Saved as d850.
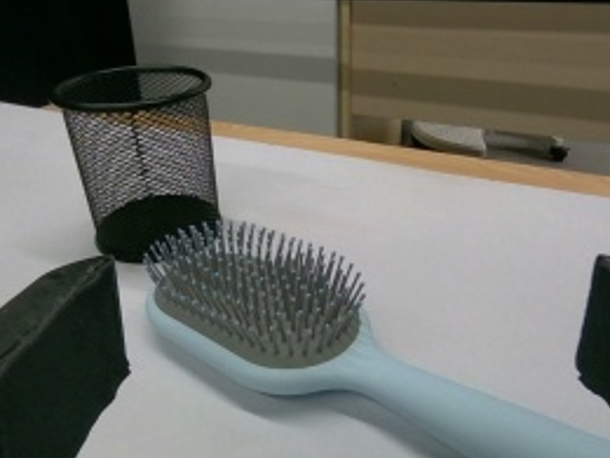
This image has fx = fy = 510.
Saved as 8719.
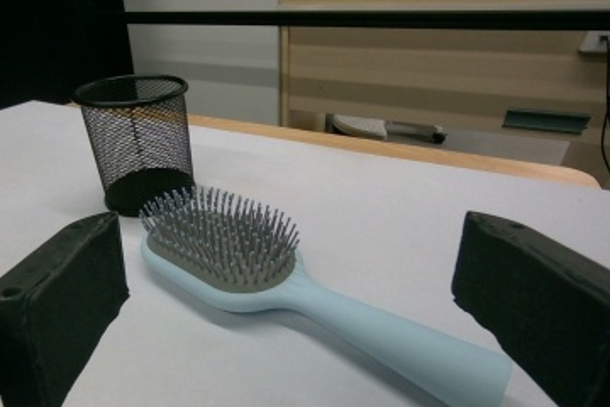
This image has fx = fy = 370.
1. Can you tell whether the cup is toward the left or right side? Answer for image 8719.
left
